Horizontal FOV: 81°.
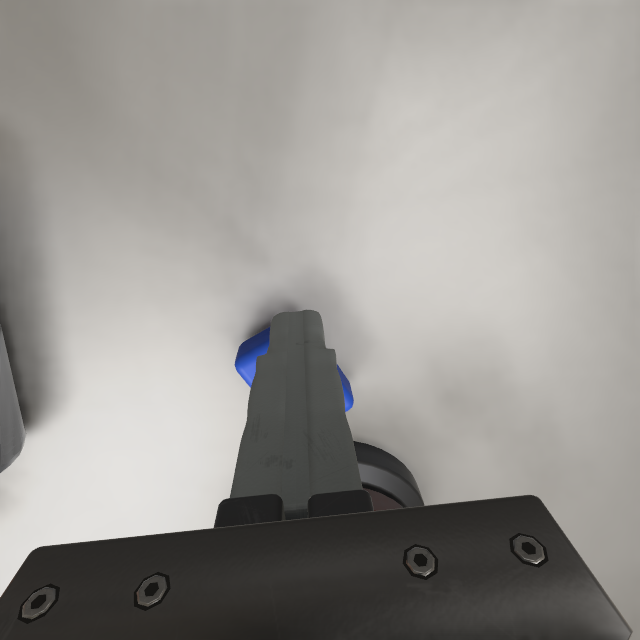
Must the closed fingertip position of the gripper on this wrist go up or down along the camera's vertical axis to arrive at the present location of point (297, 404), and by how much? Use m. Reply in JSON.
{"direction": "down", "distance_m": 0.020}

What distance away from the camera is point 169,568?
53 mm

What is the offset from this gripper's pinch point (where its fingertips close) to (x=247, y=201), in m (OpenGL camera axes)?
(-0.030, 0.070, -0.040)

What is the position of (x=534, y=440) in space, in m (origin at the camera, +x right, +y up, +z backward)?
(0.170, -0.096, -0.296)

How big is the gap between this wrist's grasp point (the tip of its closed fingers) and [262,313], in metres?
0.074

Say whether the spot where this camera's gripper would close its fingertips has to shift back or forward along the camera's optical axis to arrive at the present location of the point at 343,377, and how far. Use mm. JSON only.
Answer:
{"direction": "forward", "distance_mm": 75}

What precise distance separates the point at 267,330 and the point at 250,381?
0.107 ft

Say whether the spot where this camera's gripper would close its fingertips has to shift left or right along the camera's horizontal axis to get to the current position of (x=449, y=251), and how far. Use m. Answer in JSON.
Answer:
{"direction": "right", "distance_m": 0.089}

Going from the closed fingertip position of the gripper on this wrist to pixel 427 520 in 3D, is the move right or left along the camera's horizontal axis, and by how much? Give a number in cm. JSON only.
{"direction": "right", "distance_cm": 2.6}

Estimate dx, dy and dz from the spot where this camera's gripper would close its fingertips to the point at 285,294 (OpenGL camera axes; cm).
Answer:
(-1.1, 1.9, -6.4)

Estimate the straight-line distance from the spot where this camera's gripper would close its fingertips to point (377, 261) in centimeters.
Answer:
8.4

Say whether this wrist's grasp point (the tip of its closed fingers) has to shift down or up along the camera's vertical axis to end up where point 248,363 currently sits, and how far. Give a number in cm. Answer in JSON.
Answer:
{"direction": "down", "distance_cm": 2.2}

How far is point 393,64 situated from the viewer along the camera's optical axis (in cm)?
18.5

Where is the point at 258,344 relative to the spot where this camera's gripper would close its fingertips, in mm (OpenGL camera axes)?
(-26, -11, -52)

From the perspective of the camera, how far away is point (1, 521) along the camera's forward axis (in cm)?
29.9

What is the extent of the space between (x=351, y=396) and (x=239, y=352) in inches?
2.97

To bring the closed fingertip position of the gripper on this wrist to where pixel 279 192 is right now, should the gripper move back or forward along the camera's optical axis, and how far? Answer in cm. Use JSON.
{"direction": "forward", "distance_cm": 3.9}

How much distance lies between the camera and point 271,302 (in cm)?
23.4

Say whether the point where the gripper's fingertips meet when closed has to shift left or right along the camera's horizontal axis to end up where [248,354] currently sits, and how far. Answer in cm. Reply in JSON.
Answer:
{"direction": "left", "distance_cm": 3.2}
